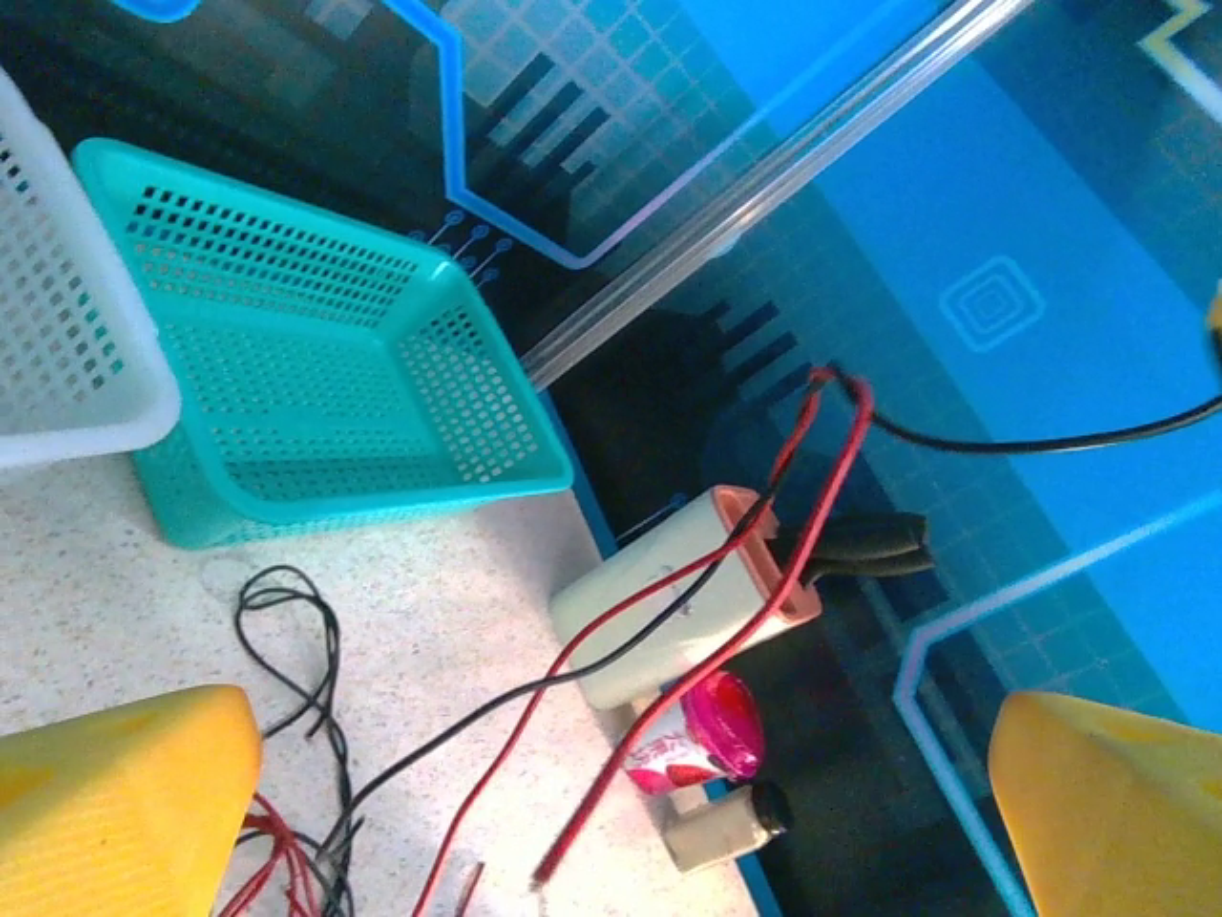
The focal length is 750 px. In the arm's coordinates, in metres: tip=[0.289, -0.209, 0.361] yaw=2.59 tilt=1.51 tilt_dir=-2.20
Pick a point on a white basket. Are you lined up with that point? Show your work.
White basket: at (86, 381)
Spot straight below the gripper: below the image
Gap right in the image ≈ -0.109 m
Gap up in the image ≈ 0.269 m
Image right, in the arm's axes = (cos(yaw), sin(yaw)) = (cos(2.59), sin(2.59)) = (-0.852, 0.524)
Image up, in the arm's axes = (-sin(yaw), cos(yaw)) = (-0.524, -0.852)
Move = gap right × image right + gap up × image up = -0.109 × (-0.852, 0.524) + 0.269 × (-0.524, -0.852) = (-0.048, -0.286) m
Goal = tip + move = (0.289, -0.209) + (-0.048, -0.286) = (0.241, -0.495) m
Distance to move = √((-0.048)² + (-0.286)²) = 0.290 m
Lined up (within 0.02 m)? 0.290 ≥ 0.02, so no
